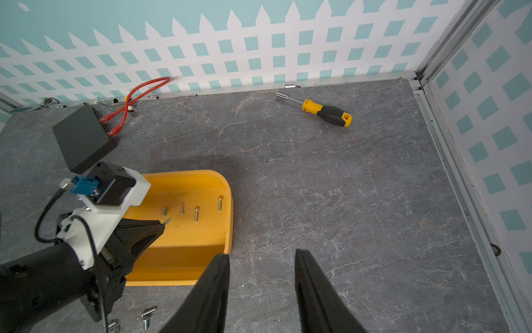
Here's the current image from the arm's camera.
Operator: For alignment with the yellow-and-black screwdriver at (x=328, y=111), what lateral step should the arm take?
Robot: right 141 mm
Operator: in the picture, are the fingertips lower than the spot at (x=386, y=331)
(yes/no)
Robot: no
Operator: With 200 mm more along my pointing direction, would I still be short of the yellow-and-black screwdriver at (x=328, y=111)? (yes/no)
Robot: yes
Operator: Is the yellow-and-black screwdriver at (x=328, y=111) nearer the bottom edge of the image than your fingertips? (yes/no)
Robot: no
